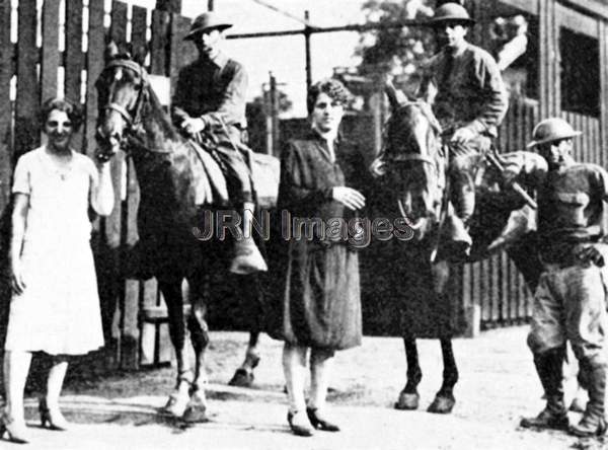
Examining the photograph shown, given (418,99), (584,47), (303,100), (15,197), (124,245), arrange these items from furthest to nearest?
1. (303,100)
2. (584,47)
3. (124,245)
4. (418,99)
5. (15,197)

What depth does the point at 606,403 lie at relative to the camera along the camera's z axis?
750cm

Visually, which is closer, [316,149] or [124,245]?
[316,149]

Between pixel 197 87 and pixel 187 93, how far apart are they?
0.13m

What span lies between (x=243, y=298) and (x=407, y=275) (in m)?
3.07

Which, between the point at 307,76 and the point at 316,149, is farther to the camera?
the point at 307,76

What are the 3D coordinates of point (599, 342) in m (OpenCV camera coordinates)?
(2.21, 0.87, 6.92)

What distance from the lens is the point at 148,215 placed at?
7.66m

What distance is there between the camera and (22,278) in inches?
250

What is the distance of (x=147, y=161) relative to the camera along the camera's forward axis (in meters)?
7.50

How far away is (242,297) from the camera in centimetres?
1070

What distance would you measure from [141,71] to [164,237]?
4.50 ft

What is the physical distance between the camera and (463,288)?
13617mm

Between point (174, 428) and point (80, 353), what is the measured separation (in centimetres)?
94

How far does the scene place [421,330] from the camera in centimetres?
778

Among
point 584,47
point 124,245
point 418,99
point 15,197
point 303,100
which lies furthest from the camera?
point 303,100

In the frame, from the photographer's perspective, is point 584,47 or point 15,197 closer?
point 15,197

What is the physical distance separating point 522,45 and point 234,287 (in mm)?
4876

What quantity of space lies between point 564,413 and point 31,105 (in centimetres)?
536

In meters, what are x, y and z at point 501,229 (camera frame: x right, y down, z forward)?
(1.82, 0.04, 8.55)

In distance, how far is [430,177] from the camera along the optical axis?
7.29 meters

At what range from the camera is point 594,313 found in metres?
6.95

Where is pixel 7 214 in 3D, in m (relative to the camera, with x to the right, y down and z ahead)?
(-2.58, -0.09, 8.06)
